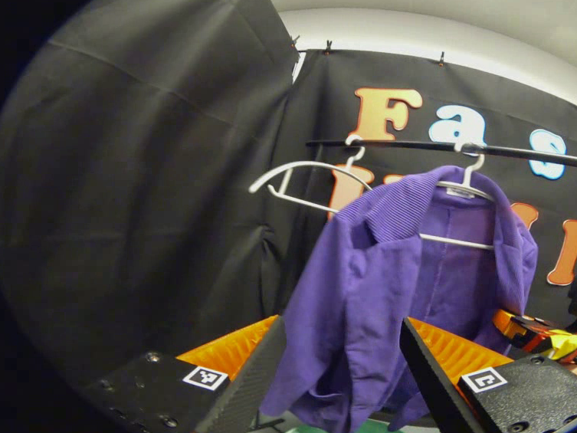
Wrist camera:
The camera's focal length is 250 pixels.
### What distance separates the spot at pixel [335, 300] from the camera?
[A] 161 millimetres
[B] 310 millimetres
B

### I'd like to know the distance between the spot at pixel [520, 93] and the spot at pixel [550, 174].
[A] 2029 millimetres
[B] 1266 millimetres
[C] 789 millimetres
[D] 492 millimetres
D

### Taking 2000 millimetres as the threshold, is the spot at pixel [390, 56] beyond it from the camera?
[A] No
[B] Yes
A

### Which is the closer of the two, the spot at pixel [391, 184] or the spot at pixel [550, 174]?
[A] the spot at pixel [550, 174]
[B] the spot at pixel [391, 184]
B

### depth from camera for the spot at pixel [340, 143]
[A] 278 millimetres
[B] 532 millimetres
B

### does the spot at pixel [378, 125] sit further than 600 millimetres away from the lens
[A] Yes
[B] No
A

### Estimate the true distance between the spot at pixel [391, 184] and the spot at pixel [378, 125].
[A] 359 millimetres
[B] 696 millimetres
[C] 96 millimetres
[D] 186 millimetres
B

